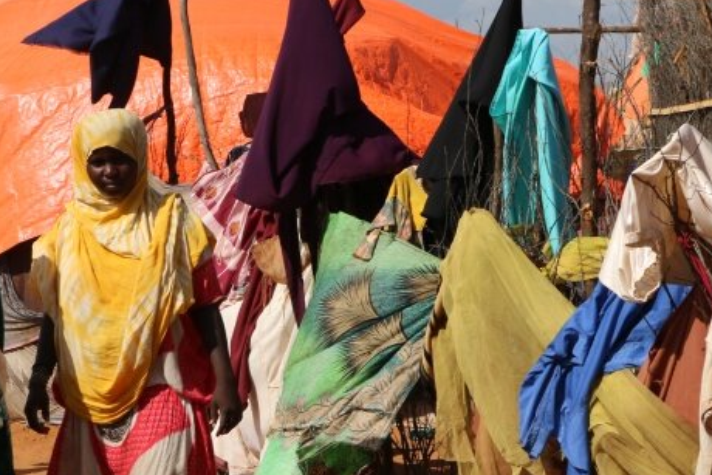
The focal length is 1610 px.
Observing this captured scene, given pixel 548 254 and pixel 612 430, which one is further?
pixel 548 254

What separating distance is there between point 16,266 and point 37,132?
90 centimetres

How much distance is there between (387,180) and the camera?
6303 millimetres

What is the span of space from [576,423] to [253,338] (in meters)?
3.57

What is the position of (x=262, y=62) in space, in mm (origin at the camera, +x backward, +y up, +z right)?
(-10465, 1130, -606)

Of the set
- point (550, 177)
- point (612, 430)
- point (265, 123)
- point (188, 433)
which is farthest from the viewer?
point (550, 177)

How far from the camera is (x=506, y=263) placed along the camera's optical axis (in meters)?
4.32

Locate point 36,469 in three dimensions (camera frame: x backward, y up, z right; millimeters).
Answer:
(-9192, -1336, -1840)

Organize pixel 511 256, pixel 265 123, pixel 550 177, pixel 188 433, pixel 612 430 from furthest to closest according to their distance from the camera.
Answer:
pixel 550 177, pixel 265 123, pixel 188 433, pixel 511 256, pixel 612 430

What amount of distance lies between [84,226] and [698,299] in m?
2.23

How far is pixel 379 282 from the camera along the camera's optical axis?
5.66 m

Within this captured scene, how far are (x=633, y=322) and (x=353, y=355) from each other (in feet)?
6.33

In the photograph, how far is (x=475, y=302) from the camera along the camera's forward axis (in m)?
4.29

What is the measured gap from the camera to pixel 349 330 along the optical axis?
5659mm

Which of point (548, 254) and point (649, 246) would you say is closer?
point (649, 246)

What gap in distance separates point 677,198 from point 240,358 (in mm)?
3585

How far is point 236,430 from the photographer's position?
24.0ft

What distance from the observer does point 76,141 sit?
5.27m

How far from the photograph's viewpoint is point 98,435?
5.18 metres

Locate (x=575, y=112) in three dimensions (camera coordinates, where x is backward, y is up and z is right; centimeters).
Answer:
(-1180, 91, 160)

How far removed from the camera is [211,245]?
530 cm

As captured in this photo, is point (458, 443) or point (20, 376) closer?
point (458, 443)

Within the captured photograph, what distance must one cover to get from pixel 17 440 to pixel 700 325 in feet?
22.5
